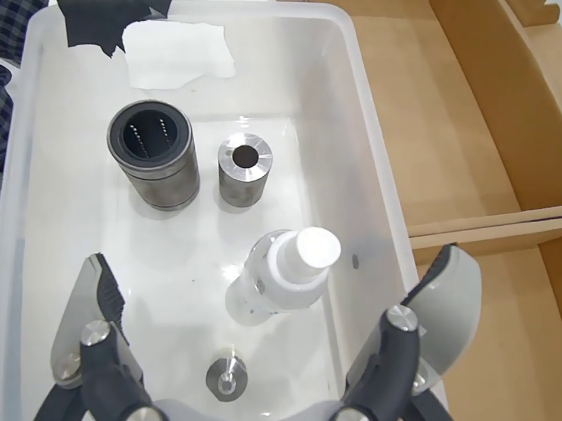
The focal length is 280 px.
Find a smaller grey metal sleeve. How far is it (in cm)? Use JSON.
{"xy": [245, 170], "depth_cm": 19.4}
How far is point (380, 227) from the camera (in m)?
0.152
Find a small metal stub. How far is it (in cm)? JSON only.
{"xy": [225, 379], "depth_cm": 16.1}
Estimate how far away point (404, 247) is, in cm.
13.9
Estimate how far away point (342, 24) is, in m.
0.175
